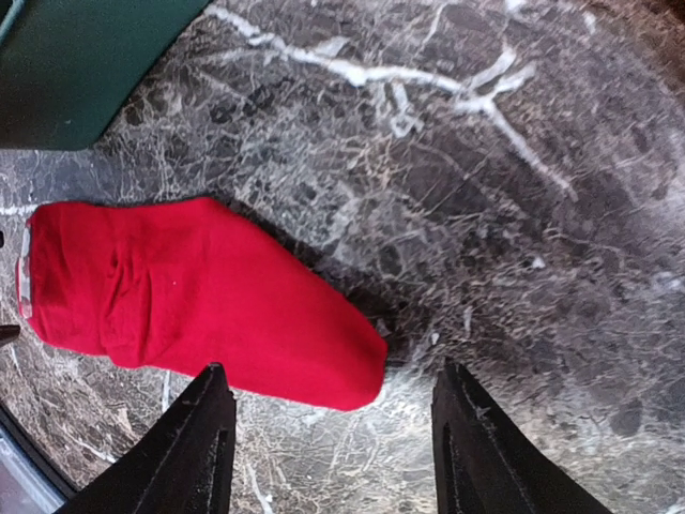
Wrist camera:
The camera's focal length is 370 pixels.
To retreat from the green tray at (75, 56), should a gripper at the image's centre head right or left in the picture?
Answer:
Right.
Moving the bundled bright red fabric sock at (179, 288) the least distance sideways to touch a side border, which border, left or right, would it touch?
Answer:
Left.
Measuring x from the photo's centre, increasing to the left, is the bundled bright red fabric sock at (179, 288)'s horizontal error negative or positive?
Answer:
Positive.
